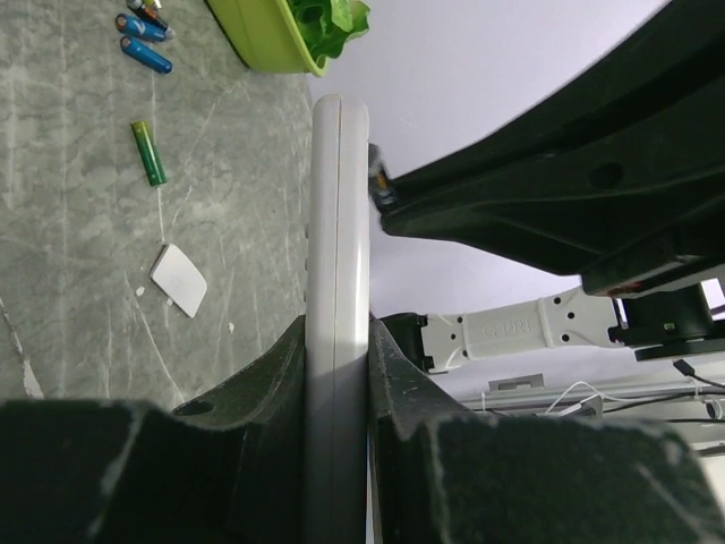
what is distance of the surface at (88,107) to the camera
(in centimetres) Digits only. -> 26
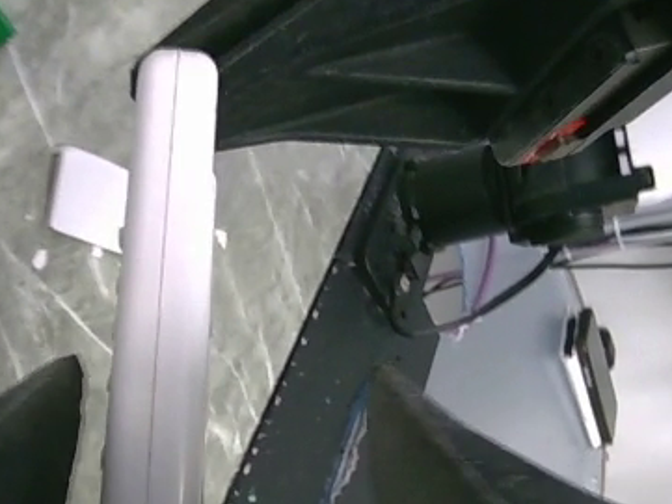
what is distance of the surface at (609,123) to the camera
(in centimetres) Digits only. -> 17
